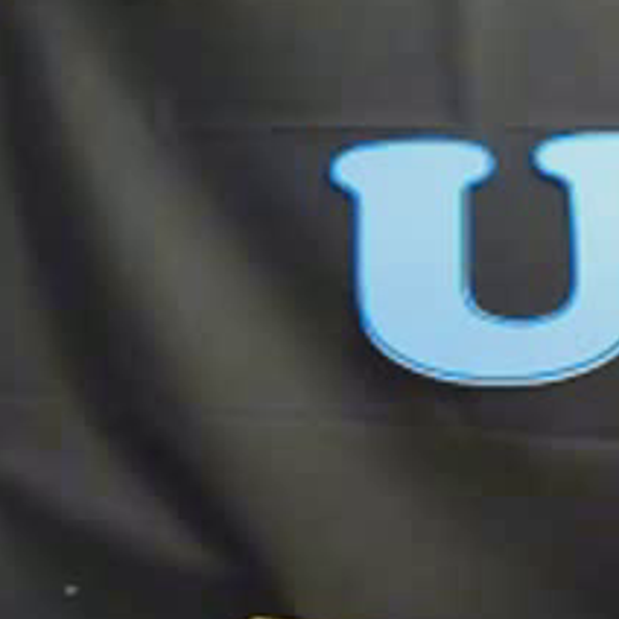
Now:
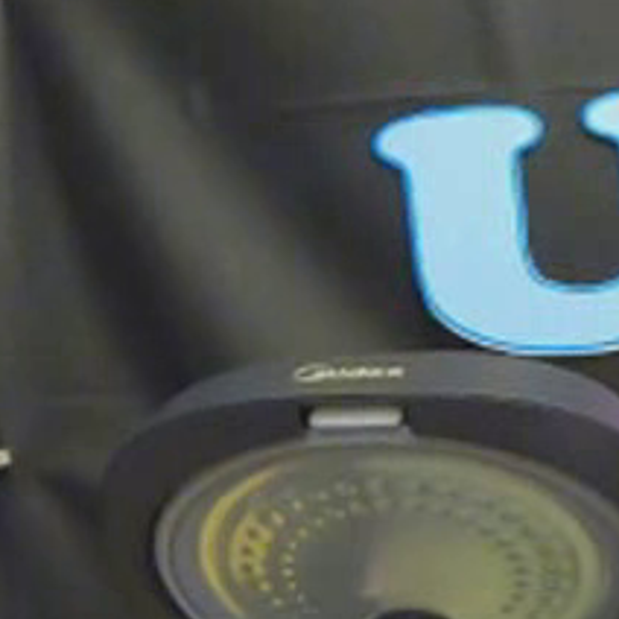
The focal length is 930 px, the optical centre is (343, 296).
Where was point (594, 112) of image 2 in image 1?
[545, 152]
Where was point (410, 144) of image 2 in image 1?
[364, 171]
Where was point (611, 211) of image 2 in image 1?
[552, 249]
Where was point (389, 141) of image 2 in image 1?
[345, 167]
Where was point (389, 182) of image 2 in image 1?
[340, 207]
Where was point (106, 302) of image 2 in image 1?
[52, 300]
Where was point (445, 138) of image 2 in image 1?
[399, 168]
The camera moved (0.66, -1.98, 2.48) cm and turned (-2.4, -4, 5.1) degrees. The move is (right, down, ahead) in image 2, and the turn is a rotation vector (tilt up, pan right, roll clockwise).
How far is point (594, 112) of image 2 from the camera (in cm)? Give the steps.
Same point in image 1: (545, 152)
Lens distortion: too large to triangulate
Depth by eye ≈ 85.2 cm
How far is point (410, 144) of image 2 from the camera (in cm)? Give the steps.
Same point in image 1: (364, 171)
Lens distortion: too large to triangulate
Depth by eye ≈ 92.3 cm
